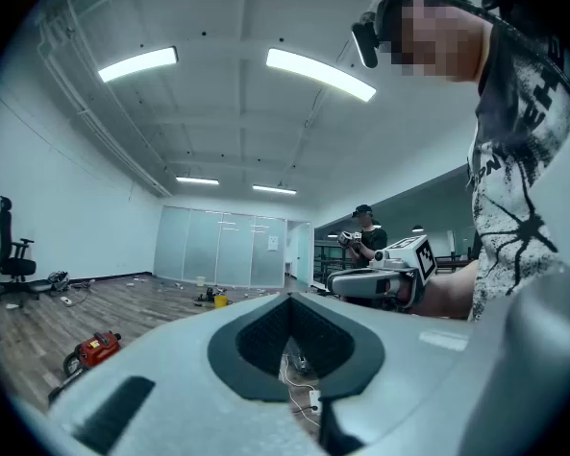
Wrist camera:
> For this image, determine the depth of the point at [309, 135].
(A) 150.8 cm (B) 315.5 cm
(B) 315.5 cm
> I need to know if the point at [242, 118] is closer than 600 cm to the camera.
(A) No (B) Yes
(B) Yes
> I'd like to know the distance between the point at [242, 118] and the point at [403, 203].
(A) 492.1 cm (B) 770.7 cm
(A) 492.1 cm
